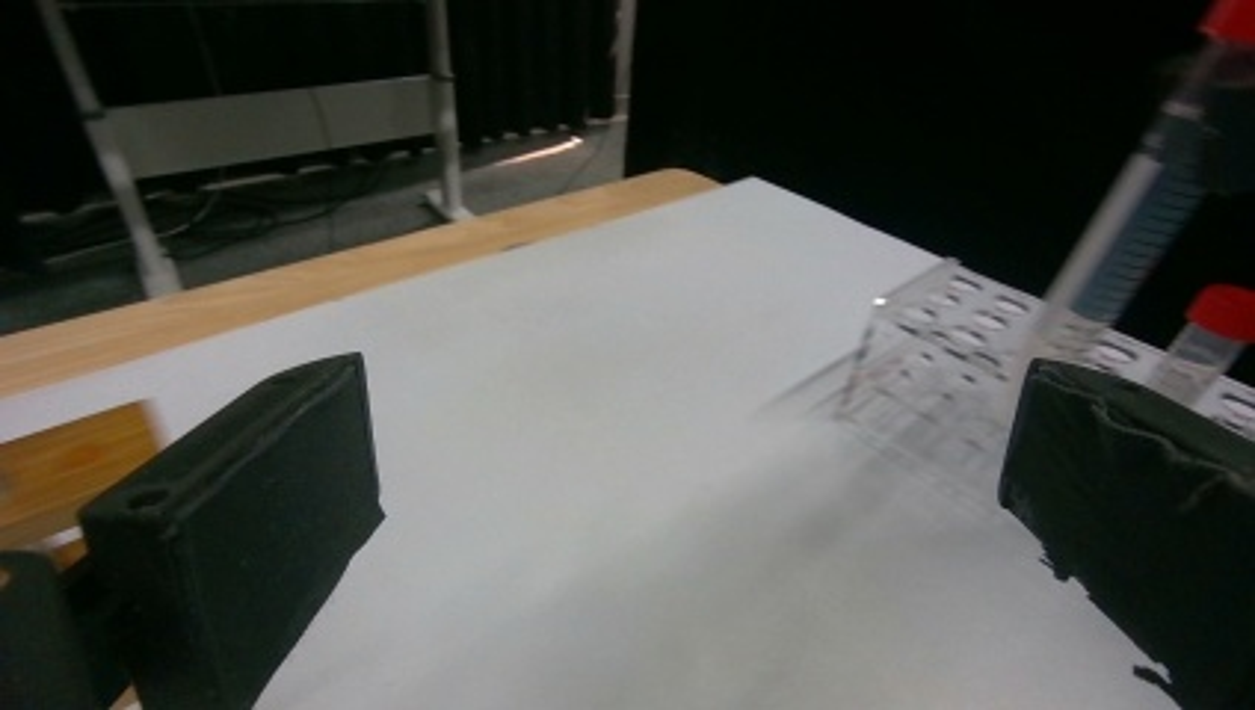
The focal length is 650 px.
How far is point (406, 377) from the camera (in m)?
0.34
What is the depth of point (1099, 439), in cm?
7.0
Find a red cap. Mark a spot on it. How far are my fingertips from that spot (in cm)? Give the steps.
Where the fingertips would meet: pixel (682, 398), depth ≈ 11.4 cm
Red cap: pixel (1220, 309), depth ≈ 21.2 cm
Forward = object depth - fingertip depth = 21.2 - 11.4 = 9.8 cm
Right of the fingertips ≈ 18.8 cm
Down from the fingertips ≈ -2.3 cm
Straight-line distance = sqrt(forward^2 + right^2 + down^2) = sqrt(9.8^2 + 18.8^2 + (-2.3)^2) = 21.3 cm
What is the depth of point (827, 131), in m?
1.16
